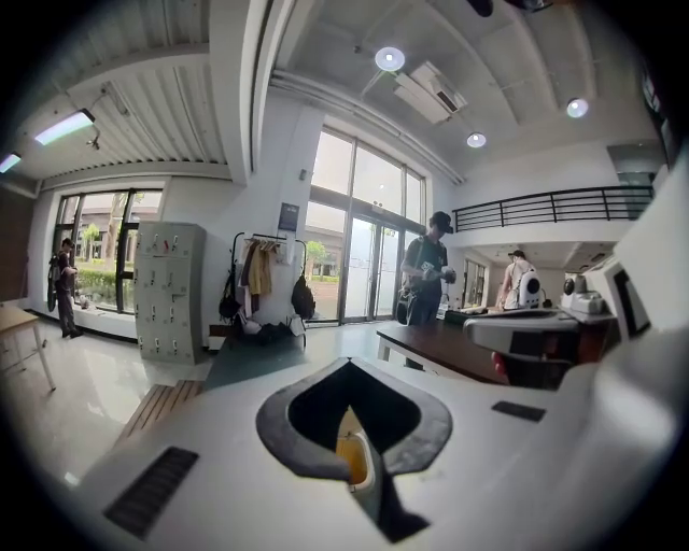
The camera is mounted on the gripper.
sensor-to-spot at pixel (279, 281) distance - 8.2 ft
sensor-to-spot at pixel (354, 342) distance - 8.4 ft
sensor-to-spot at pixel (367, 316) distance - 12.3 ft
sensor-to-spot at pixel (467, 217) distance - 15.3 ft
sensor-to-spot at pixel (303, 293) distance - 7.7 ft
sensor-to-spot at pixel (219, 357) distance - 4.9 ft
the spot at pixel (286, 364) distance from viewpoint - 5.6 ft
